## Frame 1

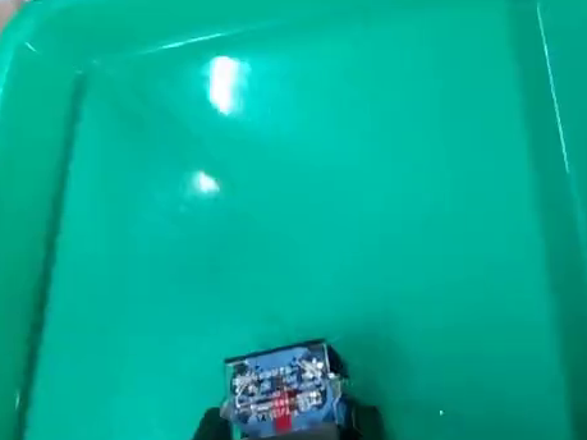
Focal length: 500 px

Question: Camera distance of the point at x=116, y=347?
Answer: The depth is 19.5 centimeters.

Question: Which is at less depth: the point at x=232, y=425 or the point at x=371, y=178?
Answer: The point at x=232, y=425 is nearer.

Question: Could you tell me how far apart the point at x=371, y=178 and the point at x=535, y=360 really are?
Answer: Approximately 8.5 centimeters.

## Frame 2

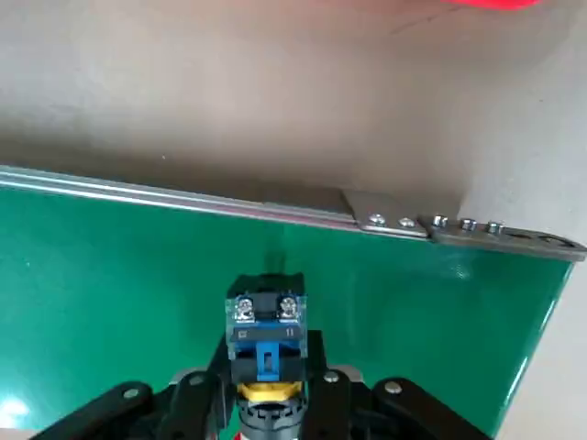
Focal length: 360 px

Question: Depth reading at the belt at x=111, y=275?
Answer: It's roughly 17.7 centimeters from the lens.

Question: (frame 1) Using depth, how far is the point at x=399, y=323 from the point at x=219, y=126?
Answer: It comes to 11.5 centimeters.

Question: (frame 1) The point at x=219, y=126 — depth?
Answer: 21.9 centimeters from the camera.

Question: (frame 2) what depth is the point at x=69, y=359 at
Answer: 19.4 centimeters.

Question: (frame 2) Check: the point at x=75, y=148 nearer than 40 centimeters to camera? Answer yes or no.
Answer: Yes

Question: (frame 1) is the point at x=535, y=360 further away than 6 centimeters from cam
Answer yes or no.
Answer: Yes

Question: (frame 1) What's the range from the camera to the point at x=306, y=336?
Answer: 17.3 centimeters or so.

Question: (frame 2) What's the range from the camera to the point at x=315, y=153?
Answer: About 22.3 centimeters.

